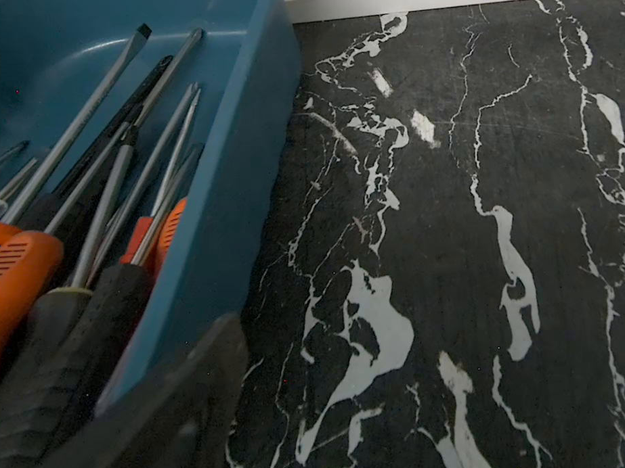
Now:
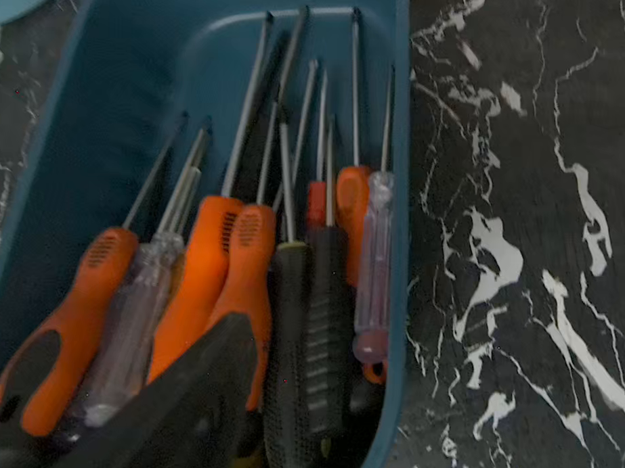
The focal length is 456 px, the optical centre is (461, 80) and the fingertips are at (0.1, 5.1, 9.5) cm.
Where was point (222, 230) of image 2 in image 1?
out of view
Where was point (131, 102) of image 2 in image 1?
out of view
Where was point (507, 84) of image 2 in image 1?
[420, 112]
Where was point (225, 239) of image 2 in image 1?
out of view
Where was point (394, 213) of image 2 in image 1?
[211, 246]
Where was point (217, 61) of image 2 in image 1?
[78, 83]
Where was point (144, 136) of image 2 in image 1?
out of view
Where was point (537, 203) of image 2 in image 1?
[442, 257]
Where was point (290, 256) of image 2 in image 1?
[56, 304]
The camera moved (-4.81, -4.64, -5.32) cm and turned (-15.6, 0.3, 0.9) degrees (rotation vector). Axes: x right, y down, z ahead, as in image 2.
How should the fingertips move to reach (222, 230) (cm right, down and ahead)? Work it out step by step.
Same point in image 1: out of view, so can't triangulate
Depth by eye ≈ 20.8 cm
Right of the camera ≈ -10.9 cm
Down from the camera ≈ 6.4 cm
Offset = (right, down, depth) - fingertips = (-10.9, 6.4, 20.8) - (0.1, 5.1, 9.5) = (-11.0, 1.3, 11.3) cm
Between the fingers? no
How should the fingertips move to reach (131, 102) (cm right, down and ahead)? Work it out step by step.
Same point in image 1: out of view, so can't triangulate
Depth by eye ≈ 24.9 cm
Right of the camera = (x - centre x) · depth / focal length = (131 - 461) · 24.9 / 456 = -18.0 cm
Down from the camera = (y - centre y) · depth / focal length = (102 - 80) · 24.9 / 456 = 1.2 cm
Offset = (right, down, depth) - fingertips = (-18.0, 1.2, 24.9) - (0.1, 5.1, 9.5) = (-18.1, -3.9, 15.4) cm
Between the fingers? no
